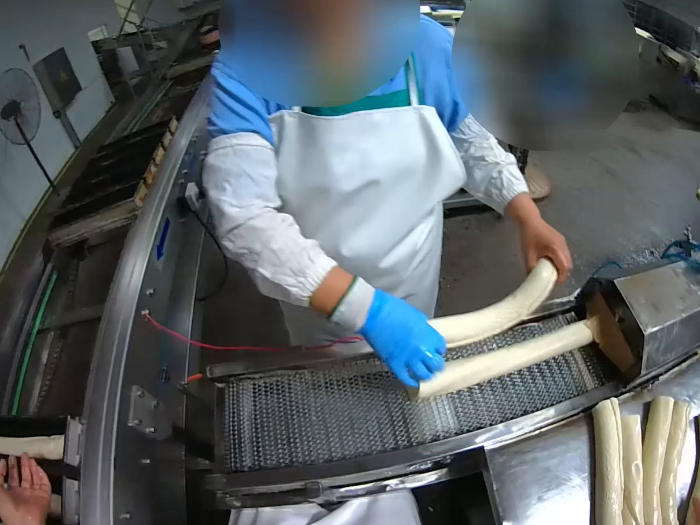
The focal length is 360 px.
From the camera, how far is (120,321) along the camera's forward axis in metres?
0.609

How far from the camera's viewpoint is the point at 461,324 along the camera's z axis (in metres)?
0.536

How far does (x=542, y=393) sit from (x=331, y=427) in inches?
14.10

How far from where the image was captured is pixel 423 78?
0.480 m

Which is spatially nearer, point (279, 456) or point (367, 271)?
point (279, 456)

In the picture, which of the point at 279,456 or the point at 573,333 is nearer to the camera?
the point at 279,456

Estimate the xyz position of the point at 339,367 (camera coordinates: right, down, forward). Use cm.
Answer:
(-1.7, 17.5, 58.0)

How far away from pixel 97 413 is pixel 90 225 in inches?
21.58

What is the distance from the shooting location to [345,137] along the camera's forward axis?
1.488ft

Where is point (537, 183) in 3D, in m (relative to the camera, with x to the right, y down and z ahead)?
(1.151, -0.503, 1.941)

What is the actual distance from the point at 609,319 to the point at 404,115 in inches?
19.77

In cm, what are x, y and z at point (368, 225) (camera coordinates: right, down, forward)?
(2.8, -5.6, 54.1)

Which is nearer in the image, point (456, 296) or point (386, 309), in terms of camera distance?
point (386, 309)

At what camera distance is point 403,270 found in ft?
2.133

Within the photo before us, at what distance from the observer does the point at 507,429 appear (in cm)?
47.6

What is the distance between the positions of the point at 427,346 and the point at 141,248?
0.676m

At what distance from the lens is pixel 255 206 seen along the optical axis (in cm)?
44.6

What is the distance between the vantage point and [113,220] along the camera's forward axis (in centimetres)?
77.6

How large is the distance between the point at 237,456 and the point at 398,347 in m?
0.307

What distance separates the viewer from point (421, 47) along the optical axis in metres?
0.463

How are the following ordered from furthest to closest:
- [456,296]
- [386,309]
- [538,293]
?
[456,296], [538,293], [386,309]

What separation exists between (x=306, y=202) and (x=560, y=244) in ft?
1.411

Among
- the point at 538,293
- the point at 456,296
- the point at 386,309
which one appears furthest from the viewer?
the point at 456,296
